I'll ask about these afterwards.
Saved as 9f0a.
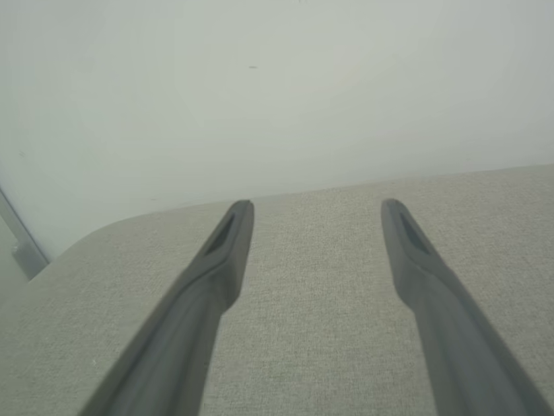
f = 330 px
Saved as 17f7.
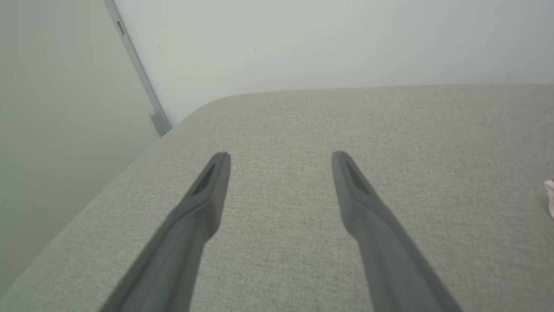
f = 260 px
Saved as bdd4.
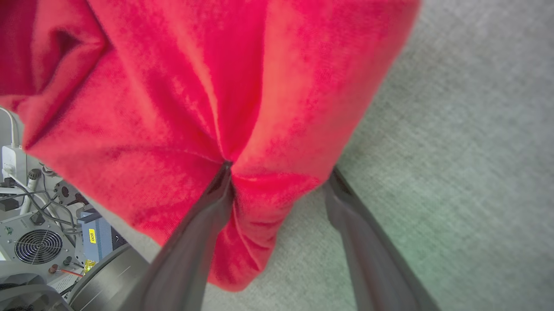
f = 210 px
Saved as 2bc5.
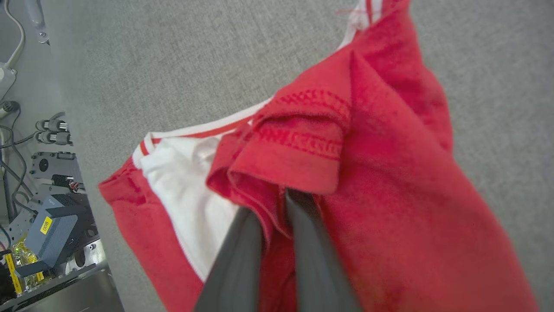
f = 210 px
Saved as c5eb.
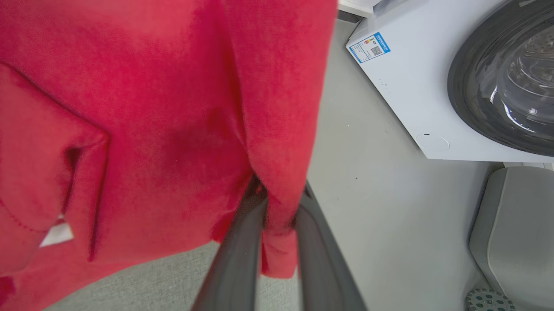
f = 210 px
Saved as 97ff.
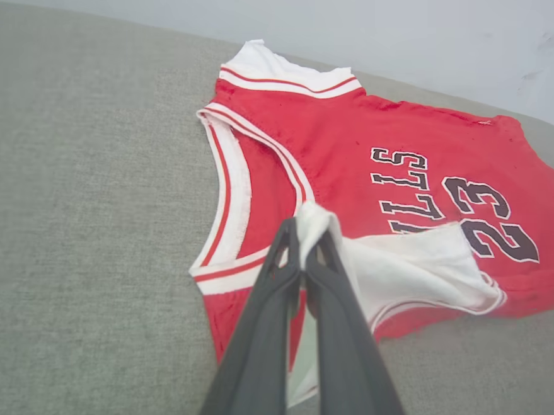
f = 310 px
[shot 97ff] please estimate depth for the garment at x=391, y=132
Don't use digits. Thirty-four centimetres.
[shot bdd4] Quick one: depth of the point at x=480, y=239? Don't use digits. Seven centimetres.
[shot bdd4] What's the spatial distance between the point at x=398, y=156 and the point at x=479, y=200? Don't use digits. Three centimetres.
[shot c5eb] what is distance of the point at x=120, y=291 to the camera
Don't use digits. Twelve centimetres.
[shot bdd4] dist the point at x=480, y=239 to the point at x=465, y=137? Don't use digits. Four centimetres.
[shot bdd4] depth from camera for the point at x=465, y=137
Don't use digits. Six centimetres.
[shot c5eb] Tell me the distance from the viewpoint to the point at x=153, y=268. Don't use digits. Thirteen centimetres.
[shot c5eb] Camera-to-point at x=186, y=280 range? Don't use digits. Fourteen centimetres.
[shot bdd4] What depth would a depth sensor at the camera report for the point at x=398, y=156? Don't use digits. Seven centimetres.
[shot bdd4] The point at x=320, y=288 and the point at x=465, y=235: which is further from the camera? The point at x=320, y=288.
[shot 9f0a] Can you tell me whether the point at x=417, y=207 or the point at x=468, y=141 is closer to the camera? The point at x=417, y=207.
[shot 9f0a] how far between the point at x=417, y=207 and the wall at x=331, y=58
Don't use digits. Thirty-two centimetres.
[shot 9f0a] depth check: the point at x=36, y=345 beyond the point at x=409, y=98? No.
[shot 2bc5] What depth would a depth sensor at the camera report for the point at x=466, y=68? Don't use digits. Ten centimetres.
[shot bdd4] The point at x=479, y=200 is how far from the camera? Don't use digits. Six centimetres.
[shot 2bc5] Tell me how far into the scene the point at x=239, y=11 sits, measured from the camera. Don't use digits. Thirteen centimetres.
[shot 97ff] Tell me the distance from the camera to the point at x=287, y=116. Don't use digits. Thirty-one centimetres.
